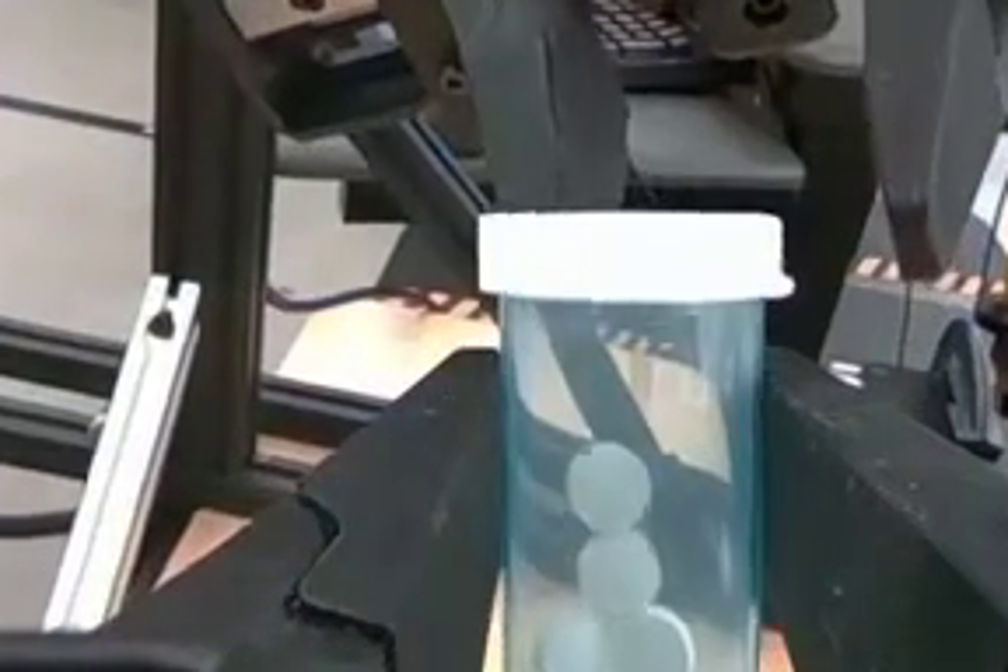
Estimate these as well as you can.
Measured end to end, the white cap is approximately 0.025 meters.
